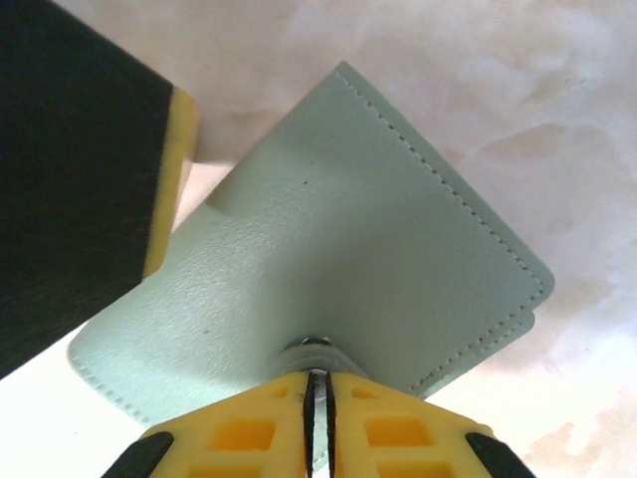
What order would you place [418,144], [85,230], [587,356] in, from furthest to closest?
[587,356], [418,144], [85,230]

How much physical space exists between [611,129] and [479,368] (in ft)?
0.230

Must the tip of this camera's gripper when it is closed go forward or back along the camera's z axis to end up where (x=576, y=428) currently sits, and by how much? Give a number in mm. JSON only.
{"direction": "forward", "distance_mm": 23}

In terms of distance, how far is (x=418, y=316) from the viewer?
90 millimetres

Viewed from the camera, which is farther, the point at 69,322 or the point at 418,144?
the point at 418,144

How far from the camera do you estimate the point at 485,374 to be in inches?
4.46

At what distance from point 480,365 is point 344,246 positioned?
0.059m

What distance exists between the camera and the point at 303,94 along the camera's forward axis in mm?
94

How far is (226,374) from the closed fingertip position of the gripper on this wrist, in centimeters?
2.6

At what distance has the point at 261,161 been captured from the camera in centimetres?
8.8

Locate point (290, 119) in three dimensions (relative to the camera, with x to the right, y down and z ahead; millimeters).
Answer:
(-6, -27, 85)

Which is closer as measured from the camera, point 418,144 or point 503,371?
point 418,144

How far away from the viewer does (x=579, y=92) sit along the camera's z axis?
0.089m

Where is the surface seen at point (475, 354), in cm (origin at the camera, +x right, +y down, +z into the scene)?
(3.7, 2.6, 9.3)

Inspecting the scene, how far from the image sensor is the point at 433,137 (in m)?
0.095

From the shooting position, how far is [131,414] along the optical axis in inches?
4.26

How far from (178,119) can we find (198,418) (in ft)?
0.166

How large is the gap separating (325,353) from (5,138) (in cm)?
7.2

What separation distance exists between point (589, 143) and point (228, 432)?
0.101 meters

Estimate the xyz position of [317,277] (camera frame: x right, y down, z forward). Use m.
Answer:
(0.000, 0.008, 0.091)

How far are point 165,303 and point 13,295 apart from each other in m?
0.049

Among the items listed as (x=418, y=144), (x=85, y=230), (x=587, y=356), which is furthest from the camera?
(x=587, y=356)

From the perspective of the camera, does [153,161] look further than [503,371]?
No

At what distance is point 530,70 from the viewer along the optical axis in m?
0.088

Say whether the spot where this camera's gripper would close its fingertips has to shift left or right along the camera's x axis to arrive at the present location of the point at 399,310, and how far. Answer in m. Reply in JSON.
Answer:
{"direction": "right", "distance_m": 0.018}

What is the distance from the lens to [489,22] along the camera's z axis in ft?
0.283

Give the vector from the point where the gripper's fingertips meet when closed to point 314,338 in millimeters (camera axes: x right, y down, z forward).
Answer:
(-2, -12, 2)
